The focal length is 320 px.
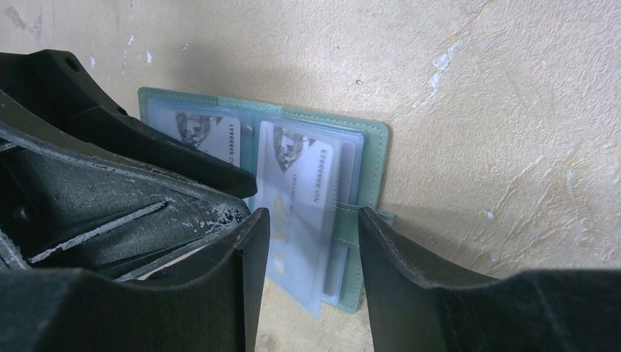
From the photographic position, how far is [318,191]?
0.16 metres

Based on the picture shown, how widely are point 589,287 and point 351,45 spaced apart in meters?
0.13

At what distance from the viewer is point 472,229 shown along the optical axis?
0.442 feet

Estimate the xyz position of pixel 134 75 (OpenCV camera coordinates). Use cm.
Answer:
(-12.9, -7.5, 22.3)

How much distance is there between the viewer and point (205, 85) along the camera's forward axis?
0.19m

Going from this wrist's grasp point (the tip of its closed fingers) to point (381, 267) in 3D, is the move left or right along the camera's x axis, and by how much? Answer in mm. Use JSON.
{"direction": "right", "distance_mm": 21}

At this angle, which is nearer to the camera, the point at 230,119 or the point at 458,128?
the point at 458,128

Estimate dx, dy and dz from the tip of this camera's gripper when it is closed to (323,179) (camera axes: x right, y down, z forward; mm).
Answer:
(5, -16, 4)

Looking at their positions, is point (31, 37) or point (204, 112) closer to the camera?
point (204, 112)

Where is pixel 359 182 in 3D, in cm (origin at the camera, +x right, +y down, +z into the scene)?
(2.1, 0.0, 15.5)

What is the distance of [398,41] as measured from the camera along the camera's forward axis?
132 mm

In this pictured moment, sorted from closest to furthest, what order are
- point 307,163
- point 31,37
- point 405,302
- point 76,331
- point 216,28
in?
point 76,331
point 405,302
point 307,163
point 216,28
point 31,37

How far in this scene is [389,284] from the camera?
0.08m

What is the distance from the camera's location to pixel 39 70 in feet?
0.48

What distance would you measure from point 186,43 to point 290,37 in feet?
0.25

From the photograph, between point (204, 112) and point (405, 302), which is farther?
point (204, 112)

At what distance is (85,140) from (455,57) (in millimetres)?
175

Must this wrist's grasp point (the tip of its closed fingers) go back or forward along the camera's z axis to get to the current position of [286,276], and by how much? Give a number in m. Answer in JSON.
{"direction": "forward", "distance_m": 0.033}

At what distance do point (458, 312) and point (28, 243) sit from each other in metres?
0.14

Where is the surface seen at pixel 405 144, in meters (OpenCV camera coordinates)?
(0.039, -0.016, 0.141)

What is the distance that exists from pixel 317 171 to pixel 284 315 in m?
0.10

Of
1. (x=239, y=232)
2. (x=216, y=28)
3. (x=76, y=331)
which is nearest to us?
(x=76, y=331)

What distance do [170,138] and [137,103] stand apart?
85 millimetres

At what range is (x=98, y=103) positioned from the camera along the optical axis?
155mm

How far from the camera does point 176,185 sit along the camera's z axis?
0.13 metres

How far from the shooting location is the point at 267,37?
0.16 metres

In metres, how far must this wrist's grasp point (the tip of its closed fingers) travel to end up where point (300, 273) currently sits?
0.04
